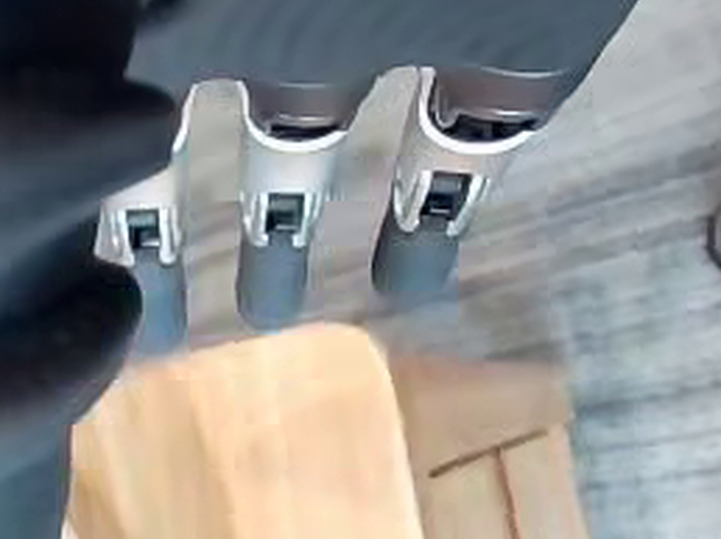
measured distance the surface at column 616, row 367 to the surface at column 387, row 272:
43.8 cm
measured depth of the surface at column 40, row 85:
5.0 cm
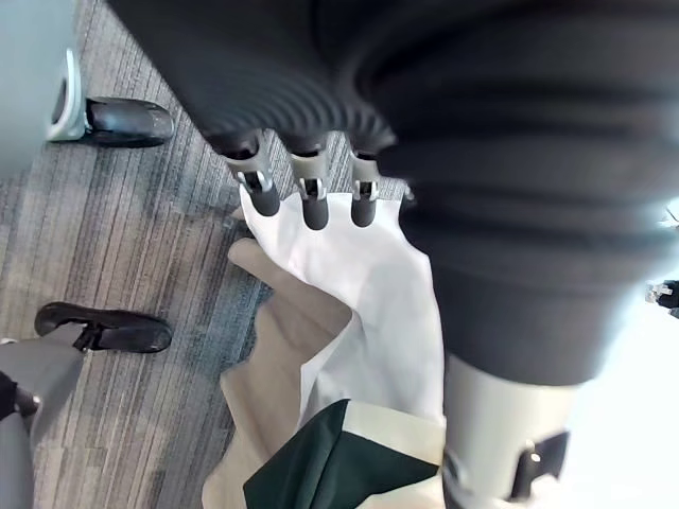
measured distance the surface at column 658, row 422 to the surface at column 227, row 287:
57.7 cm
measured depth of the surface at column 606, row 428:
10.9 cm
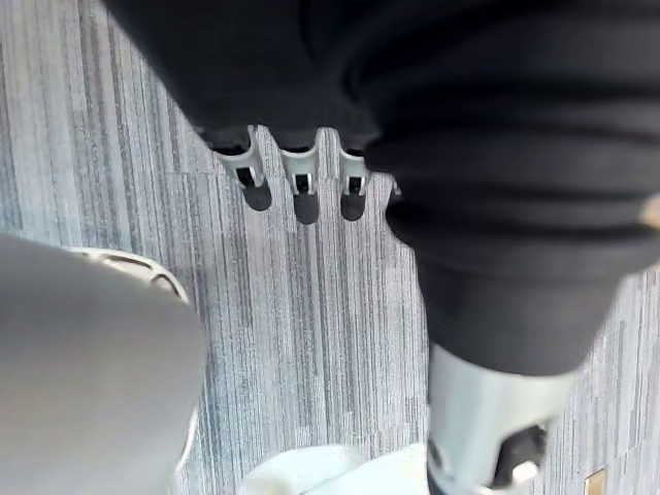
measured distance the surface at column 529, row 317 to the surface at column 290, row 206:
51.3 cm
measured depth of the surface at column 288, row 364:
55.4 cm
